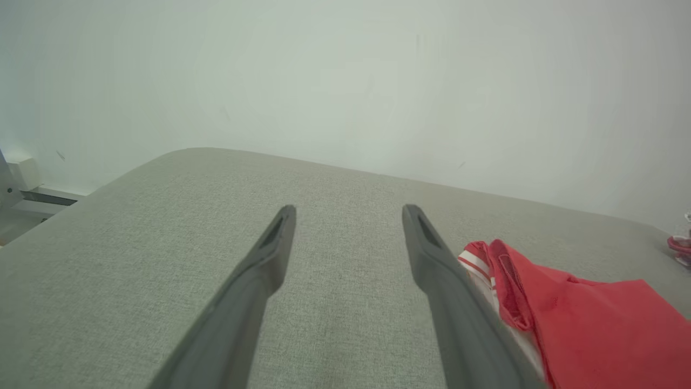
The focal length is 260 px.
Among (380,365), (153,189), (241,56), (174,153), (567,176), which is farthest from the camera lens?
(567,176)

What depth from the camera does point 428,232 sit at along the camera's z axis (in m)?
0.09

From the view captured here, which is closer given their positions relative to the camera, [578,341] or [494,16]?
[578,341]

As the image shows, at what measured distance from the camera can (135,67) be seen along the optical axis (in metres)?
0.55

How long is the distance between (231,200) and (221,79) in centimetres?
38.6

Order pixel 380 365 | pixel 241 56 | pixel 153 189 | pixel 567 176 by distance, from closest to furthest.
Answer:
pixel 380 365 < pixel 153 189 < pixel 241 56 < pixel 567 176

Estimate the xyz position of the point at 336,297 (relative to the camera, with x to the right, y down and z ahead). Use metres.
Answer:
(-0.008, 0.080, 0.228)

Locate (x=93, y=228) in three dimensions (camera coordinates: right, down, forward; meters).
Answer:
(-0.267, 0.024, 0.263)

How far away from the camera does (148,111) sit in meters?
0.60

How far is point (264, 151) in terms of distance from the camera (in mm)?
643

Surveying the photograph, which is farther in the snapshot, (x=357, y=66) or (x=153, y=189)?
(x=357, y=66)

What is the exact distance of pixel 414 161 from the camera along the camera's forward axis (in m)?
0.65

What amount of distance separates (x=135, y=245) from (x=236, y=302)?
25.4 centimetres

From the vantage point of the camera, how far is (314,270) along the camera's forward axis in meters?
0.25

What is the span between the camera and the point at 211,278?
0.23 metres

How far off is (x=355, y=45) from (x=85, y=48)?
59.1 centimetres

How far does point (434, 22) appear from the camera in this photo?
50.9 centimetres

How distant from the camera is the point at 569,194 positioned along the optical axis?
26.36 inches

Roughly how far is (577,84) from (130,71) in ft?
3.25

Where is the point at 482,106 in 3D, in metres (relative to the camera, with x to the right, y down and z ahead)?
(0.307, -0.225, 0.579)

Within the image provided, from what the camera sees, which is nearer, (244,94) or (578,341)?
(578,341)

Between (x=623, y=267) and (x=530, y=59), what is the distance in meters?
0.44

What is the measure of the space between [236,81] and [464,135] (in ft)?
1.76
